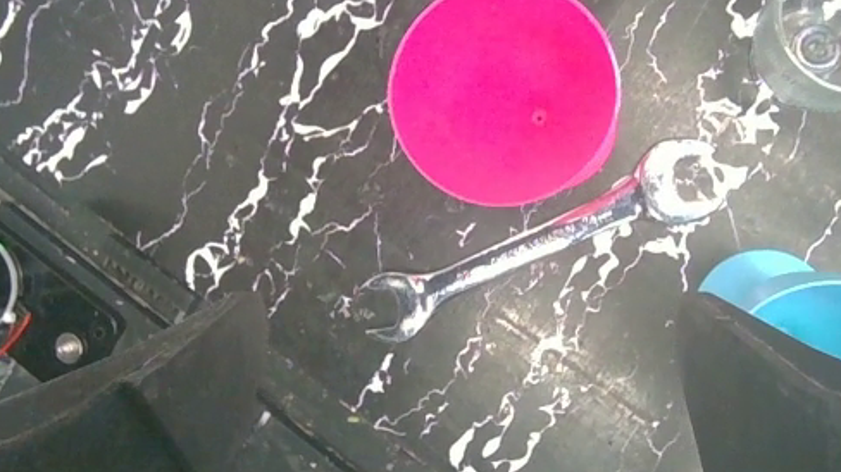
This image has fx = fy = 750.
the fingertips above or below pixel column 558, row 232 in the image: below
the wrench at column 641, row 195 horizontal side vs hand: right
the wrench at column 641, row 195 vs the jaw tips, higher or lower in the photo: higher
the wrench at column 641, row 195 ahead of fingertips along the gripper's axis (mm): 193
